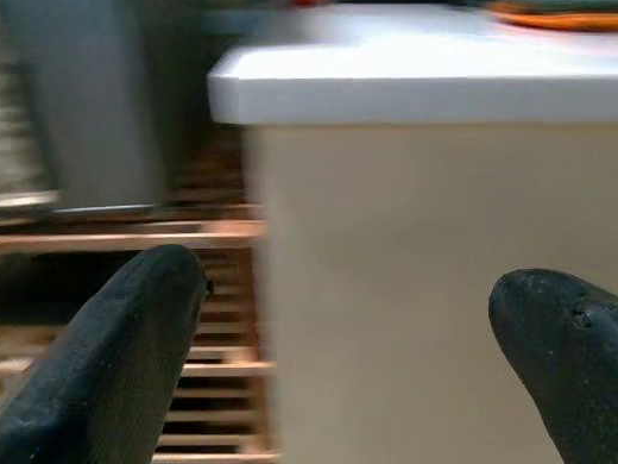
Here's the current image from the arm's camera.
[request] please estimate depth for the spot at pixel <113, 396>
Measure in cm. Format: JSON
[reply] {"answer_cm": 6.3}
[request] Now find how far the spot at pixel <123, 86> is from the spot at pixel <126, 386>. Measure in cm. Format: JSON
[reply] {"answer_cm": 44.4}
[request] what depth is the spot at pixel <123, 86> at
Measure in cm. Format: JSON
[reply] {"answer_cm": 45.4}
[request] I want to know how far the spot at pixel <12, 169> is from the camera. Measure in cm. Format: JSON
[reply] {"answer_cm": 48.0}
